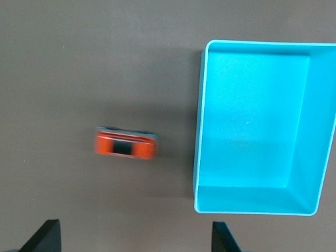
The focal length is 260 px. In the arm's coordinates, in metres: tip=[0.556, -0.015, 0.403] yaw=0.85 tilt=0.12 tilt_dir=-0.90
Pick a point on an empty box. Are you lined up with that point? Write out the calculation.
Empty box: at (199, 128)
Spot straight below the gripper: (152, 119)
Gap right in the picture ≈ 0.091 m
Gap up in the picture ≈ -0.008 m
Picture right, in the arm's axes = (cos(yaw), sin(yaw)) = (cos(0.85), sin(0.85)) = (0.660, 0.751)
Picture up, in the arm's axes = (-sin(yaw), cos(yaw)) = (-0.751, 0.660)
Move = gap right · picture right + gap up · picture up = 0.091 · (0.660, 0.751) + (-0.008) · (-0.751, 0.660) = (0.066, 0.063) m
Target = tip + move = (0.556, -0.015) + (0.066, 0.063) = (0.622, 0.048) m
Length of the move = √(0.066² + 0.063²) = 0.091 m
Lined up (within 0.02 m)? 0.091 ≥ 0.02, so no
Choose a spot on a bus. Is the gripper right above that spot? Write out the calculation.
Bus: at (126, 144)
Spot straight below the gripper: (152, 119)
Gap right in the picture ≈ -0.053 m
Gap up in the picture ≈ -0.045 m
Picture right, in the arm's axes = (cos(yaw), sin(yaw)) = (cos(0.85), sin(0.85)) = (0.660, 0.751)
Picture up, in the arm's axes = (-sin(yaw), cos(yaw)) = (-0.751, 0.660)
Move = gap right · picture right + gap up · picture up = -0.053 · (0.660, 0.751) + (-0.045) · (-0.751, 0.660) = (-0.001, -0.070) m
Target = tip + move = (0.556, -0.015) + (-0.001, -0.070) = (0.555, -0.085) m
Length of the move = √((-0.001)² + (-0.070)²) = 0.070 m
Lined up (within 0.02 m)? 0.070 ≥ 0.02, so no
